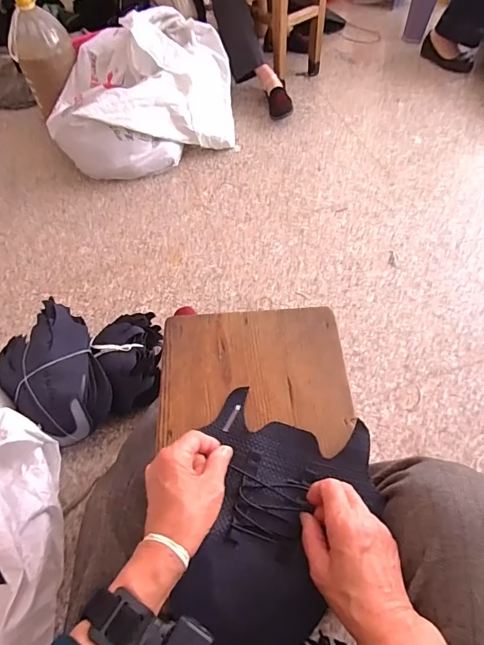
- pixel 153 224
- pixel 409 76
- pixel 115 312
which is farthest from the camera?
pixel 409 76

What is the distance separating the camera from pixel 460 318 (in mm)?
1014

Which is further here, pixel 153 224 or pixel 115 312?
pixel 153 224

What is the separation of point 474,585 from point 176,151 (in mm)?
1336

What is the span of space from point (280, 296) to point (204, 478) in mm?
747

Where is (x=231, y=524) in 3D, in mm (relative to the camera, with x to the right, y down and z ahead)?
(-11, 200, 411)

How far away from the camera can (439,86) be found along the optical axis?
1.572 meters

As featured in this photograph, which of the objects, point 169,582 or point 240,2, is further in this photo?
point 240,2

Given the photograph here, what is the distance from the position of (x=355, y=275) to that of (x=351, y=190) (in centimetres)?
33.6

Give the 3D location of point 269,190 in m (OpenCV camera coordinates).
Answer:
(0.088, -0.419, 1.305)

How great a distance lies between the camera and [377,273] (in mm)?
1106

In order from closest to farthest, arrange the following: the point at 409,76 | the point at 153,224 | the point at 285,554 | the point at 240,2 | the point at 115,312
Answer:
the point at 285,554, the point at 115,312, the point at 153,224, the point at 240,2, the point at 409,76

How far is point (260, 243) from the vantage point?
118.7cm

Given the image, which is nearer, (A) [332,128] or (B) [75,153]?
(B) [75,153]

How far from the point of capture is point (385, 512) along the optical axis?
0.407 m

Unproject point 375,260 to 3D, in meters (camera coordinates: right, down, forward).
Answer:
(0.366, -0.171, 1.131)

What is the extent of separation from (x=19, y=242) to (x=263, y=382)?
3.366 feet

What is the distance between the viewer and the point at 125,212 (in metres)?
1.270

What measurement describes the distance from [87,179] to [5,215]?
0.902 ft

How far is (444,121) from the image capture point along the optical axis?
1447mm

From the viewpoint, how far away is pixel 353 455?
1.448 ft

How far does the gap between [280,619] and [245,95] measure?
5.473ft

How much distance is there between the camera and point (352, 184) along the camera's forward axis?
1.300 meters
